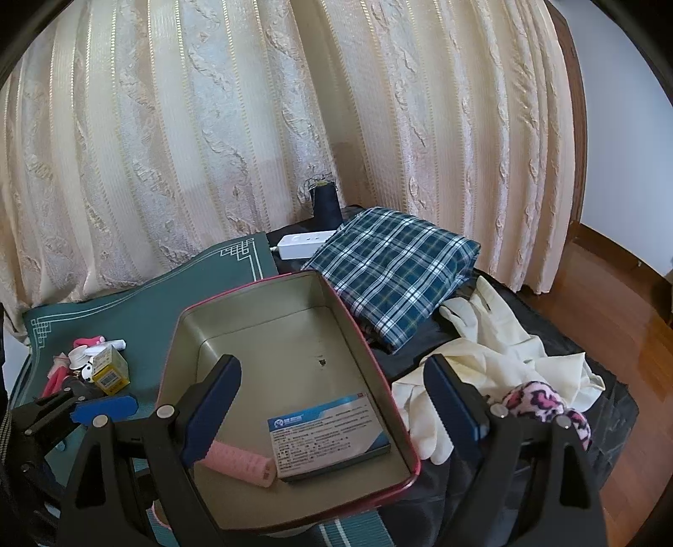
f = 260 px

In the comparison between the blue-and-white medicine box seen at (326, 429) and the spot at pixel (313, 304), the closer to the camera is the blue-and-white medicine box seen at (326, 429).
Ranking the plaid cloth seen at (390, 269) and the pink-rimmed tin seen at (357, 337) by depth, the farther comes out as the plaid cloth.
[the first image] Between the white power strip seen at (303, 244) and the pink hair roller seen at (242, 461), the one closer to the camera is the pink hair roller.
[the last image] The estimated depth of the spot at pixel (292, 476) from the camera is 14.6 centimetres.
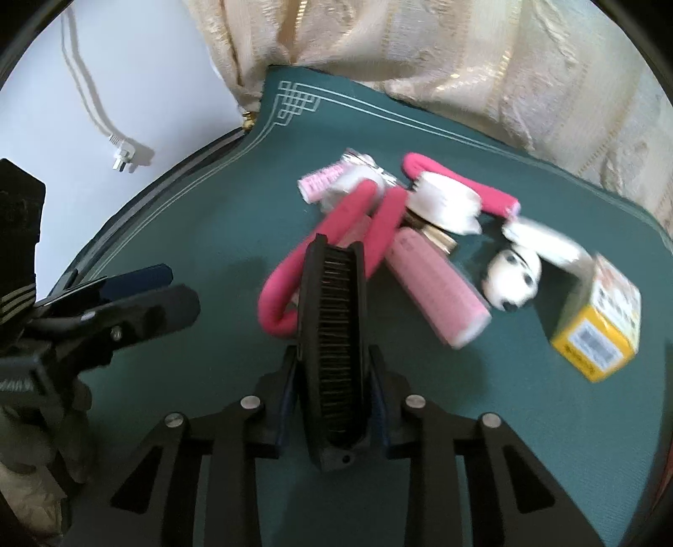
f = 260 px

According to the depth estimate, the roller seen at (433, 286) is 12.5 centimetres from the camera.
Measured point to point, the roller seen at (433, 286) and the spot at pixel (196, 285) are 17.4 centimetres apart.
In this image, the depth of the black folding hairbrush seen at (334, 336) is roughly 10.5 centimetres.
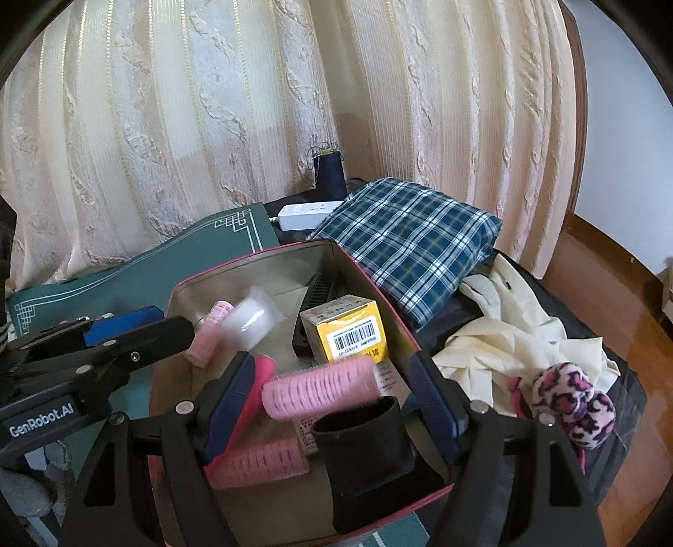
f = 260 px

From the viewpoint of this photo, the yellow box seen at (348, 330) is 16.5 centimetres away.
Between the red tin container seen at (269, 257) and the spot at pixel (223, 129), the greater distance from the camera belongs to the spot at pixel (223, 129).
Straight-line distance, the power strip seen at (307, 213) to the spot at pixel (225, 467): 36.0 centimetres.
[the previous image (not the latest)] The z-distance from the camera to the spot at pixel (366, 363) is 10.1 centimetres.
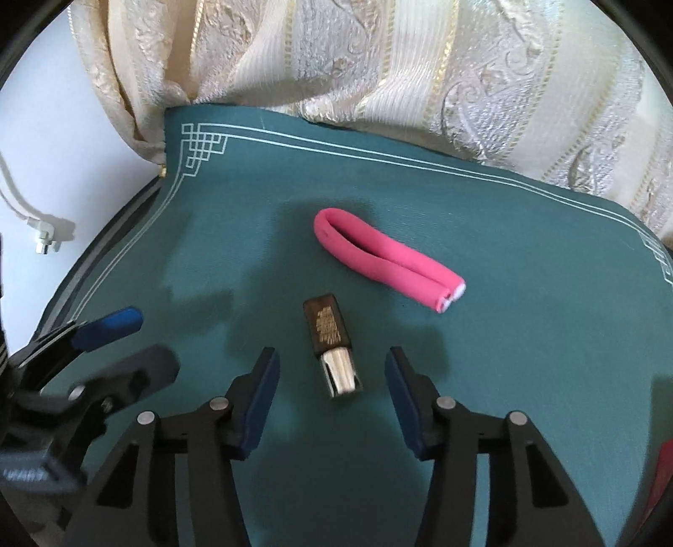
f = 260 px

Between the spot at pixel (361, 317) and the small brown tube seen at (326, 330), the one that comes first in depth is the small brown tube seen at (326, 330).
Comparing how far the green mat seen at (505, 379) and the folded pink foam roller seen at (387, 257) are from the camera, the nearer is the green mat.
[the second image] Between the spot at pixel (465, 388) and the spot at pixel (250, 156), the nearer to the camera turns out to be the spot at pixel (465, 388).
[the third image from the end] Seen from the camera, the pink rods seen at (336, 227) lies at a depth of 14.2 centimetres.
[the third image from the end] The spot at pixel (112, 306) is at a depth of 7.3 centimetres.
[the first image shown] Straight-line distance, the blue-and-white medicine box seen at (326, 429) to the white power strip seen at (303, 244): 32.4 centimetres.
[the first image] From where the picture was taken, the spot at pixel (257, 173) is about 50.3 centimetres away.
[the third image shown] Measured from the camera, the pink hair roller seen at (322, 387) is 14.5 centimetres away.
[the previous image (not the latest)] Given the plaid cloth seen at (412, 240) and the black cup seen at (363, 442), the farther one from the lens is the plaid cloth.
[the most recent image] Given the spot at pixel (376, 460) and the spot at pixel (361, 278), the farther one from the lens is the spot at pixel (361, 278).
